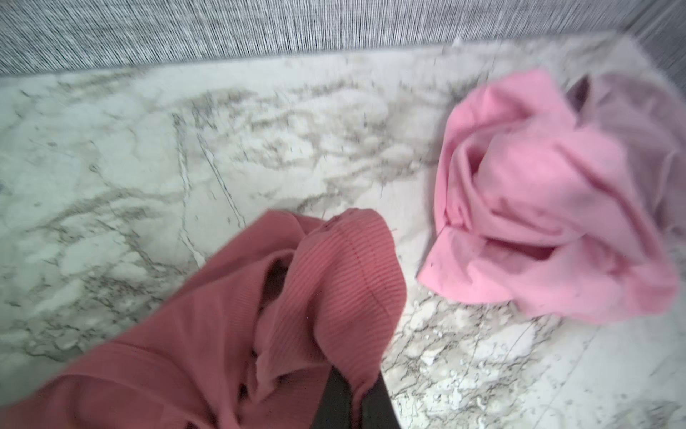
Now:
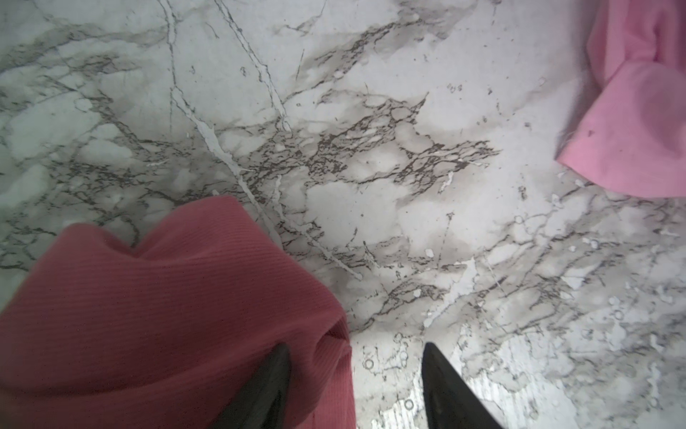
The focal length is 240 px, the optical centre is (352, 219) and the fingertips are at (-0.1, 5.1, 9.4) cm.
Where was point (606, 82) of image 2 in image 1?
[437, 236]
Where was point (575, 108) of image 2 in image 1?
[426, 247]
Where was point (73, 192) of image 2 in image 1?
[99, 298]
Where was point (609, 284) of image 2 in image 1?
[450, 361]
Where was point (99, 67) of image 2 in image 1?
[135, 215]
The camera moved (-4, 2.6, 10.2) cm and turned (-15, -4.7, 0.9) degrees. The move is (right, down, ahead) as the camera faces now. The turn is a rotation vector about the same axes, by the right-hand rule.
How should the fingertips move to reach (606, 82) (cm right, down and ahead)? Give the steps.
In image 1: (437, 236)
Lens distortion: small
With the camera's turn undone = (437, 236) rotated by (15, 4.7, -0.9) degrees = (461, 170)
Parallax in x = 461 − 606 = -145 px
Pixels from centre = 461 − 352 = 109 px
Depth = (focal length × move right − pixels from centre × move ahead) / parallax = (240 × (-4) − 109 × 10.2) / (-145) = (-960 − 1111.8) / (-145) = -2071.8 / (-145) = 14.3 cm
Right of the camera ≈ 15.1 cm
Down from the camera ≈ -7.7 cm
From the fingertips = (right, down, depth) − fingertips = (15.1, -7.7, 14.3) − (-0.1, 5.1, 9.4) = (15.2, -12.8, 4.9) cm
Between the fingers? no
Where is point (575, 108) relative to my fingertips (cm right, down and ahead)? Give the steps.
In image 1: (426, 247)
Lens distortion: small
With the camera's turn undone = (426, 247) rotated by (15, 4.7, -0.9) degrees = (449, 182)
Parallax in x = 449 − 575 = -126 px
Pixels from centre = 449 − 352 = 97 px
Depth = (focal length × move right − pixels from centre × move ahead) / parallax = (240 × (-4) − 97 × 10.2) / (-126) = (-960 − 989.4) / (-126) = -1949.4 / (-126) = 15.5 cm
Right of the camera ≈ 14.4 cm
Down from the camera ≈ -6.8 cm
From the fingertips = (right, down, depth) − fingertips = (14.4, -6.8, 15.5) − (-0.1, 5.1, 9.4) = (14.5, -11.9, 6.1) cm
Between the fingers? no
